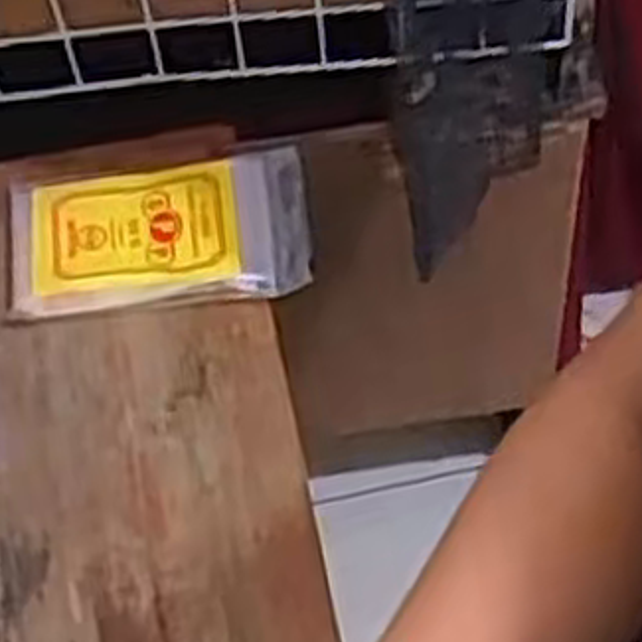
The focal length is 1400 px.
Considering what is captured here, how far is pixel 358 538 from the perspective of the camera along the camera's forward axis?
1614 millimetres

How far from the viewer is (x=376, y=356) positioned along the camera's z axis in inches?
52.59

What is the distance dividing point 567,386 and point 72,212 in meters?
0.572

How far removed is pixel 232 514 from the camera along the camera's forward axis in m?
0.840

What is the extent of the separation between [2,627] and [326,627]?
18.8cm

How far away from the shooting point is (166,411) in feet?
2.939

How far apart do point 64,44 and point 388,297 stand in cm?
38.3

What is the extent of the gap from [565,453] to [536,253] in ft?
2.741

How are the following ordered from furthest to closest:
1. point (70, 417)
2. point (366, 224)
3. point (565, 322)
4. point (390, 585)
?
point (390, 585)
point (565, 322)
point (366, 224)
point (70, 417)

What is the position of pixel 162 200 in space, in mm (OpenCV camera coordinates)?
(-105, -79, 970)

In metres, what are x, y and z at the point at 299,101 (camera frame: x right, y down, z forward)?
(-0.015, -0.162, 1.077)

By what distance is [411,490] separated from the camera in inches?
65.11

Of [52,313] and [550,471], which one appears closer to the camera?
[550,471]

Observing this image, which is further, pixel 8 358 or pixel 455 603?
pixel 8 358

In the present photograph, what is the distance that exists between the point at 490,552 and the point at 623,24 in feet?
3.974

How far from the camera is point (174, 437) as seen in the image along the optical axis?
0.888 metres

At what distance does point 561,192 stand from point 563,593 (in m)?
0.790

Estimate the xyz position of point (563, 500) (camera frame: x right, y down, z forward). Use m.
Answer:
(0.080, 0.059, 0.453)

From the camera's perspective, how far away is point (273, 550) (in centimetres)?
83.4

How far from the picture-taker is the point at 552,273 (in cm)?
130.1

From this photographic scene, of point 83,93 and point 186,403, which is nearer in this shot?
point 186,403

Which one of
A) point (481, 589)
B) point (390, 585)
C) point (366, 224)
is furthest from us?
point (390, 585)

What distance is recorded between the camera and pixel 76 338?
94.0cm
